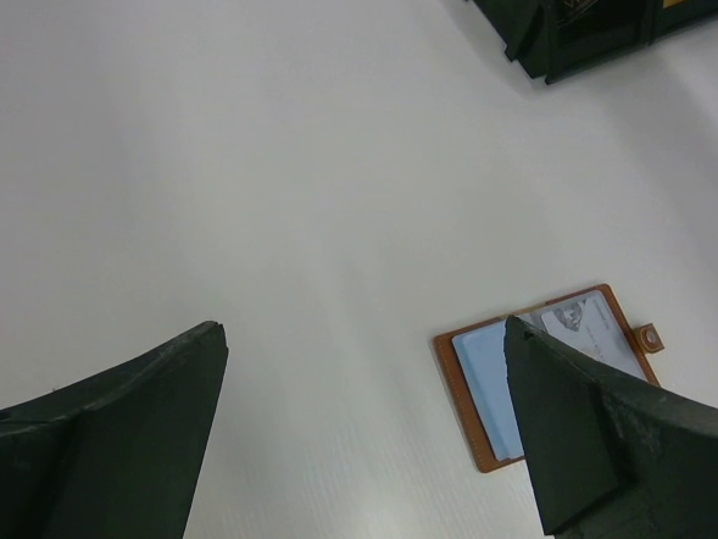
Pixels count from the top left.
Operator: Is it the case that the spot at [430, 267] is closer to the camera than the spot at [344, 55]? Return JSON.
Robot: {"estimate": true}
Operator: When you look at this picture and think about how far things are from the camera, which would you say is nearer, the spot at [267, 450] or the spot at [583, 538]? Return JSON.
Robot: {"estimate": "spot at [583, 538]"}
Operator: How far from the camera would you say the spot at [311, 526] is in cm? Return JSON.
Robot: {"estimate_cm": 32.2}
Operator: Estimate the real-world distance between the spot at [241, 103] and the spot at [344, 55]. Use cm. Return JSON.
Robot: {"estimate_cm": 11.3}
Operator: depth from camera for the spot at [313, 155]
Use cm. Return JSON.
Robot: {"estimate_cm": 42.5}
Operator: What's the distance from my viewpoint to the spot at [241, 103] in cm? Return JSON.
Robot: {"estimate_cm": 44.1}
